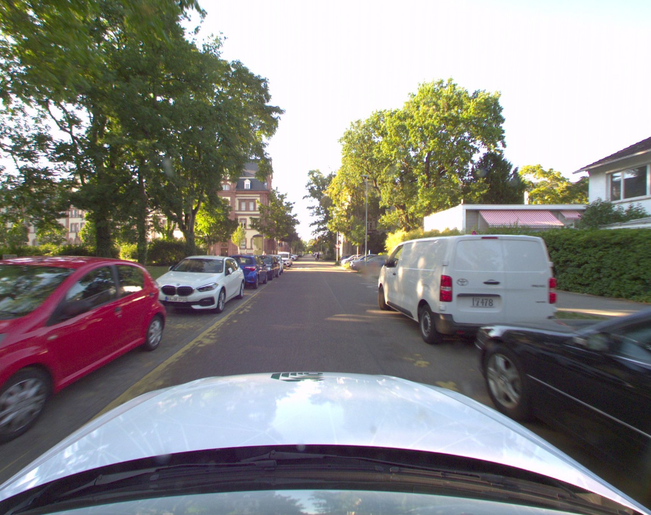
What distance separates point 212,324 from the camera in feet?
21.9

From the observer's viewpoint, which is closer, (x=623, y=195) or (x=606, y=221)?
(x=606, y=221)

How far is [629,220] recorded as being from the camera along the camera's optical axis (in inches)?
548

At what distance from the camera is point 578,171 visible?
713 inches

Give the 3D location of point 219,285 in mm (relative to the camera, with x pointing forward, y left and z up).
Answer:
(7896, 2761, -726)

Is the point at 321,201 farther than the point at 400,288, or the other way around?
the point at 321,201

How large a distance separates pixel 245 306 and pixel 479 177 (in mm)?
41634

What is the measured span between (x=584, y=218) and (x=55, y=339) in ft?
56.1

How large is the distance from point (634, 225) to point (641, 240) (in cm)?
210

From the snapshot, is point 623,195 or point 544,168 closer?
point 623,195

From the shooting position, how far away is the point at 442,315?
5.25 metres

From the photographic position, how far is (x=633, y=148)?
16.8 m

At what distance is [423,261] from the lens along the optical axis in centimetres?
609

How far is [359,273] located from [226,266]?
1782cm

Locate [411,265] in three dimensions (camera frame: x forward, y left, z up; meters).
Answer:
(6.65, -1.70, -0.16)

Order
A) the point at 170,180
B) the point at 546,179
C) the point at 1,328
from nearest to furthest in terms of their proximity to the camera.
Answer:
the point at 1,328, the point at 170,180, the point at 546,179

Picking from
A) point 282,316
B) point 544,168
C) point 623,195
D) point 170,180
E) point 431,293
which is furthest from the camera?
point 544,168

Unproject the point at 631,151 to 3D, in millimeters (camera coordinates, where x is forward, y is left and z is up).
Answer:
(15882, -13733, 4750)

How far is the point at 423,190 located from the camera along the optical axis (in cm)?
4007

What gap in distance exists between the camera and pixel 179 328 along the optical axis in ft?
20.5

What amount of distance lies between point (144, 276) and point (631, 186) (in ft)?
76.0

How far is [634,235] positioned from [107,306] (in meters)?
14.8

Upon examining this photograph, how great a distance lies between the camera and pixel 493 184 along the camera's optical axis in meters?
42.9
